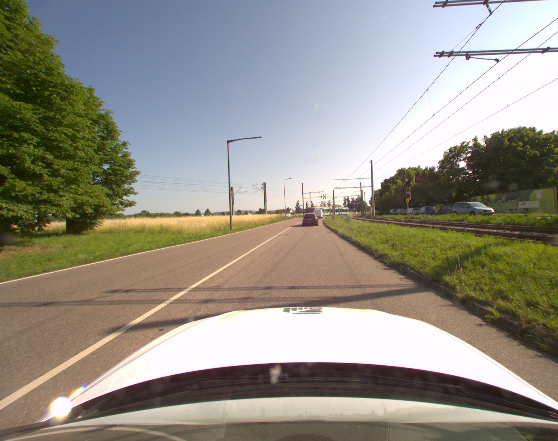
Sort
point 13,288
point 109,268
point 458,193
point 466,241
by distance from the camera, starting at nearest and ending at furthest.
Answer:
point 466,241 → point 13,288 → point 109,268 → point 458,193

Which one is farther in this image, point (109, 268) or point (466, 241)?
point (109, 268)

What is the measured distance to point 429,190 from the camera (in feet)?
146

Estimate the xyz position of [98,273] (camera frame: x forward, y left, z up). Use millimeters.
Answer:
(7198, 4919, -1422)

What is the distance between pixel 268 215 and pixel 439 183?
3688cm

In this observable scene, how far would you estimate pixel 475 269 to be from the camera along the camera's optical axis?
4279mm

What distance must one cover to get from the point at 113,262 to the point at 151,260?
1.23 meters

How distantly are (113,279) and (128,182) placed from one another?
1606cm

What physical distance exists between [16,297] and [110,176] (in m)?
14.7

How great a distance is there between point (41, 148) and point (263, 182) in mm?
37001

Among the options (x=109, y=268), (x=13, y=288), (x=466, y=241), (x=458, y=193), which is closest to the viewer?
(x=466, y=241)

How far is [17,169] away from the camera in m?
11.2

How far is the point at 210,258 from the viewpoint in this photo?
8822 mm

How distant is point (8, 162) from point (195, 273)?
11508 mm

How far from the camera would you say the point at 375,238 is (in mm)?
10086

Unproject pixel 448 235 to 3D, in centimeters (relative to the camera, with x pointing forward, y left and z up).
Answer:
(671, -499, -45)

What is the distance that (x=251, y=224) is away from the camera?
3200cm

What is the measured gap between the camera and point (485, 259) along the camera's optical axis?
14.6 ft

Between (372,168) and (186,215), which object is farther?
(372,168)

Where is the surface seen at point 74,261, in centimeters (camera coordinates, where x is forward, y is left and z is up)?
(902, 695, -137)

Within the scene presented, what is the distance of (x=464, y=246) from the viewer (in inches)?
210

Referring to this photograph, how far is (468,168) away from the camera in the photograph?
45.1m

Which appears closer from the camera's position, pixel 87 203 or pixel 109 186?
pixel 87 203
